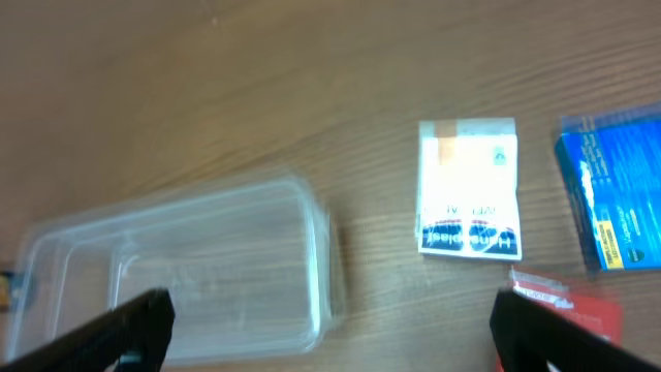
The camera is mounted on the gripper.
Q: To grab the container at [228, 241], do I steer left or right?
A: left
Q: how far away is the container at [228, 241] from the camera in this shot
[cm] Leave out the unit.
A: 39.5
